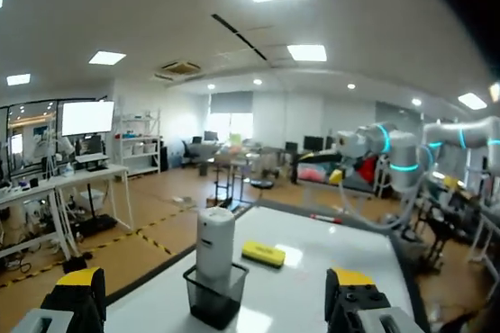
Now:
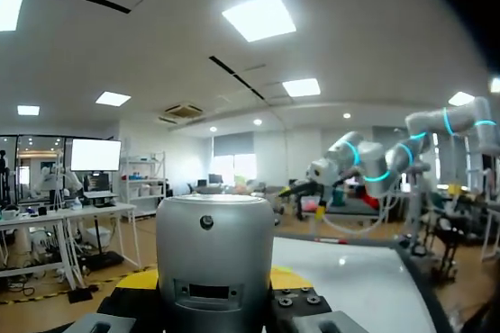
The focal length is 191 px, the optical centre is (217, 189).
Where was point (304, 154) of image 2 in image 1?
[303, 118]
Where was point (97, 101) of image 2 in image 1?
[91, 61]
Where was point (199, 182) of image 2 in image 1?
[194, 139]
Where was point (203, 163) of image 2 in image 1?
[198, 119]
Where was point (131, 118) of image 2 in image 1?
[125, 76]
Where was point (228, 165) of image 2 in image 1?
[224, 122]
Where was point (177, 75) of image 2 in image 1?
[175, 32]
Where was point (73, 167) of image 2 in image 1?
[64, 133]
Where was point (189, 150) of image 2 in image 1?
[185, 106]
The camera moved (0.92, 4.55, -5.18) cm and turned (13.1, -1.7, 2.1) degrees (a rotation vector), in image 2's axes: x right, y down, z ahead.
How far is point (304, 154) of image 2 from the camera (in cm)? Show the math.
Match in image 1: (303, 118)
Lens distortion: too large to triangulate
Estimated depth ≈ 476.7 cm
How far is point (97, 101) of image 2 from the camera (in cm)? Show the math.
Match in image 1: (91, 61)
Lens distortion: too large to triangulate
Estimated depth ≈ 293.9 cm
